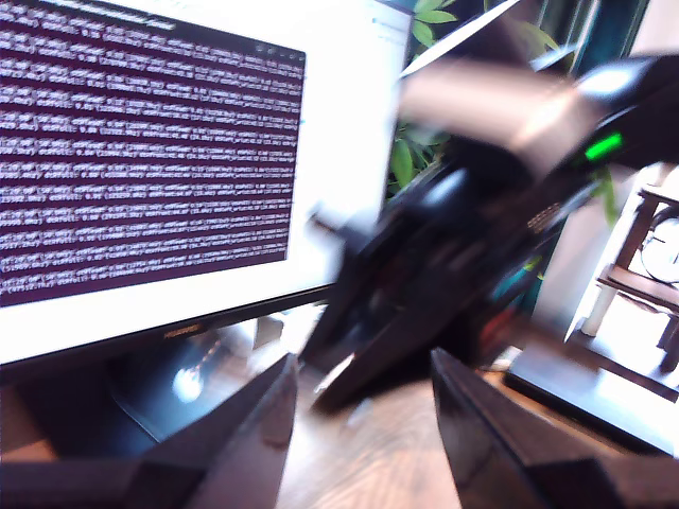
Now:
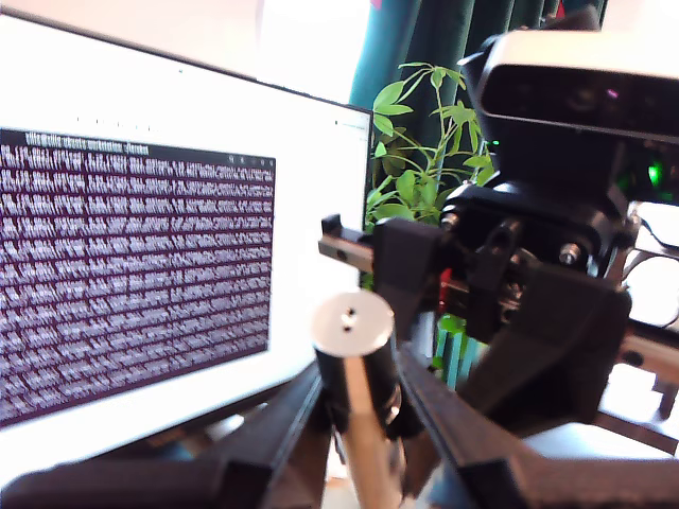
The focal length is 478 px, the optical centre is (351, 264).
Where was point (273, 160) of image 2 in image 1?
[303, 55]
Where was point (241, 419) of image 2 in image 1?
[256, 327]
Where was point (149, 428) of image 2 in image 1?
[163, 320]
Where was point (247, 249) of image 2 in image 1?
[271, 151]
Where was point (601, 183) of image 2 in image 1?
moved
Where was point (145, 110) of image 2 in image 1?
out of view
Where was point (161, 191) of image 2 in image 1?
[183, 74]
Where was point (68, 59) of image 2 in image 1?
out of view
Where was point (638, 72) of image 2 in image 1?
moved
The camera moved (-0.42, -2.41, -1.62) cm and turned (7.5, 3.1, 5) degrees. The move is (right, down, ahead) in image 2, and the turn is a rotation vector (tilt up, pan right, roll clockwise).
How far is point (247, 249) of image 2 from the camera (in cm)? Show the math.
In image 1: (271, 151)
Lens distortion: small
Corrected for the turn = (271, 151) rotated by (-7.5, -3.1, -5) degrees = (239, 223)
Parallax in y = 223 - 249 = -26 px
Pixels from centre = 223 - 264 = -41 px
Depth = (focal length × move down - pixels from centre × move ahead) / parallax = (478 × (-2.41) - (-41) × (-1.62)) / (-26) = (-1151.98 - 66.42) / (-26) = -1218.4 / (-26) = 46.9 cm
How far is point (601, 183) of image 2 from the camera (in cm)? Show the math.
In image 1: it moved, so can't triangulate
Estimated depth ≈ 19.3 cm
